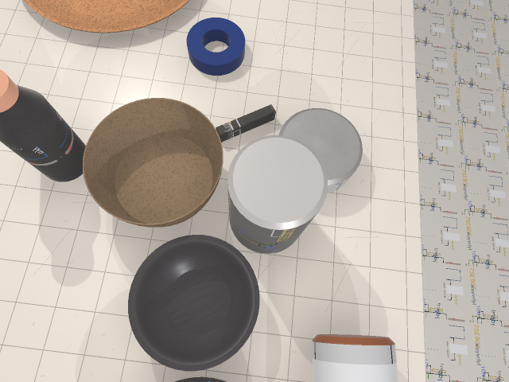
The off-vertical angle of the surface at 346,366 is 63°.
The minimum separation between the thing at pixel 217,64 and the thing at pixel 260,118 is 7 cm.
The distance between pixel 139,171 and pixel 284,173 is 17 cm.
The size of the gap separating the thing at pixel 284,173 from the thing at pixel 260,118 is 6 cm.
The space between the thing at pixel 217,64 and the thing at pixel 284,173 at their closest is 14 cm.
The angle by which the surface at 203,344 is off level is 44°.
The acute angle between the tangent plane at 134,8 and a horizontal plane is 0°.
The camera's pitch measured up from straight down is 19°.
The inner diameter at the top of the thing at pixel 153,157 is 12 cm.
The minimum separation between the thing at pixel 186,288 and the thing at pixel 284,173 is 1 cm.
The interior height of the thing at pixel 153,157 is 5 cm.
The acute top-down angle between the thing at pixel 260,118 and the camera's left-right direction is 27°.
